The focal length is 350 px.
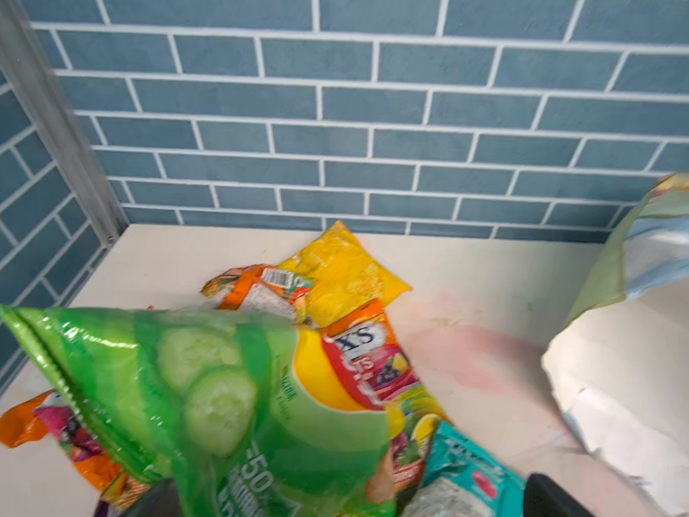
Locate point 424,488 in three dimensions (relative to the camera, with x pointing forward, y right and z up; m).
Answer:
(0.233, 0.056, -0.151)

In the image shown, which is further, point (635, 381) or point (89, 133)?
point (89, 133)

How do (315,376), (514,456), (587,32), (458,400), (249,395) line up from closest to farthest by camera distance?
(249,395) → (315,376) → (514,456) → (458,400) → (587,32)

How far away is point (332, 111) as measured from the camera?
1.362ft

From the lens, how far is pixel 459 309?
1.277 feet

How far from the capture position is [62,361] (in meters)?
0.13

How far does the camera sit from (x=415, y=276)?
0.42 m

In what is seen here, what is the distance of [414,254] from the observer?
453 millimetres

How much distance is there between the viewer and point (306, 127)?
42.8 cm

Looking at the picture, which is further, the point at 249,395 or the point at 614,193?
the point at 614,193

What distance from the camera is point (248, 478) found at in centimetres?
15.9

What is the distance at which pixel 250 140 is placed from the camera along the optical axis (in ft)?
1.45

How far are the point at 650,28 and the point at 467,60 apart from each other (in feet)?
0.55

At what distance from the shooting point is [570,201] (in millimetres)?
459

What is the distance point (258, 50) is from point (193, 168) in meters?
0.17

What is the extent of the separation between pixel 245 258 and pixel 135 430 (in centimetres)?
32.2

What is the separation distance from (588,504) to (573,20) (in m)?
0.40

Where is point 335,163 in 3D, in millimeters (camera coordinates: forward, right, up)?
(452, -12, 109)

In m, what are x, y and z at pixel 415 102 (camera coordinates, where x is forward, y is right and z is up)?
(0.403, 0.079, 0.160)

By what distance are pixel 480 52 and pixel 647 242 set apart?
235mm

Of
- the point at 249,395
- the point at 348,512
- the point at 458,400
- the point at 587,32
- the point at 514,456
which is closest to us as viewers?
the point at 249,395

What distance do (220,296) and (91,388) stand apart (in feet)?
0.60

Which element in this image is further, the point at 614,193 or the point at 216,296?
the point at 614,193
